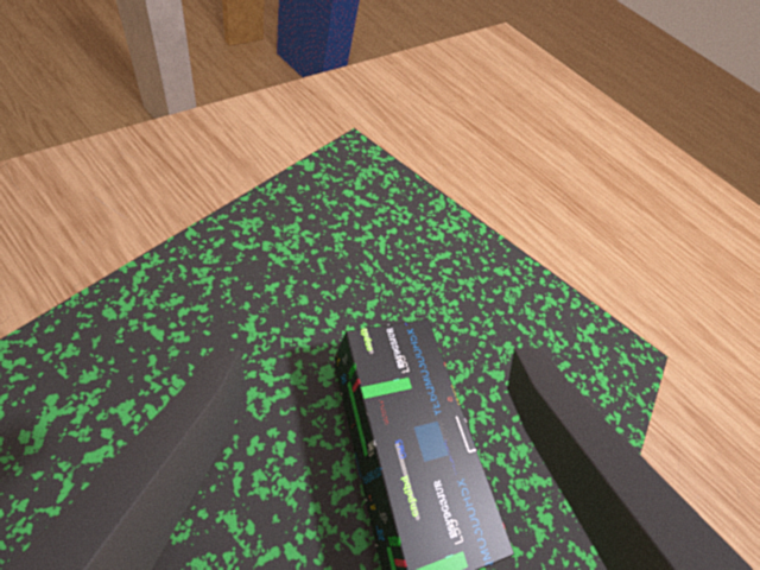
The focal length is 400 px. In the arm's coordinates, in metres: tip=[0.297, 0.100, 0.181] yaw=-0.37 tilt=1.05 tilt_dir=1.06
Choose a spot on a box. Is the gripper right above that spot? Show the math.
Box: at (416, 453)
Where the gripper would land if lowered vertically: (319, 454)
Gap right in the image: about 0.048 m
Gap up in the image: about -0.006 m
Image right, in the arm's axes = (cos(yaw), sin(yaw)) = (cos(-0.37), sin(-0.37)) = (0.932, -0.362)
Image up, in the arm's axes = (-sin(yaw), cos(yaw)) = (0.362, 0.932)
Move = gap right * image right + gap up * image up = 0.048 * (0.932, -0.362) + (-0.006) * (0.362, 0.932) = (0.043, -0.023) m
Target = tip + move = (0.297, 0.100) + (0.043, -0.023) = (0.340, 0.077) m
Distance to move = sqrt(0.043^2 + (-0.023)^2) = 0.049 m
Lined up (within 0.02 m)? 0.049 >= 0.02, so no
